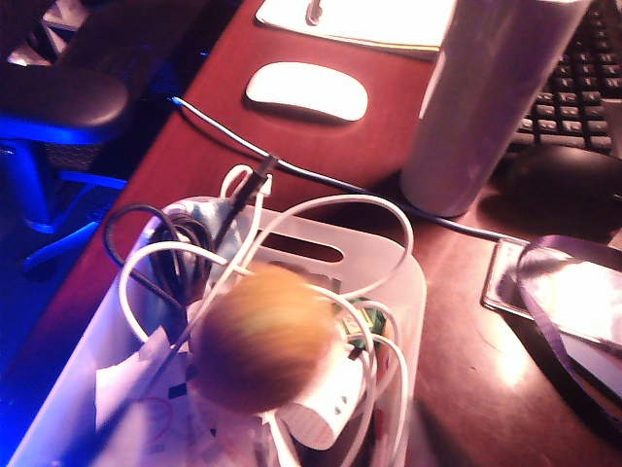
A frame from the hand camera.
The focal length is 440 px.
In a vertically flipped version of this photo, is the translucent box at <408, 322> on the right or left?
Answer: Right
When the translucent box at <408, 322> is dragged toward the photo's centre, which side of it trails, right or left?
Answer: Right
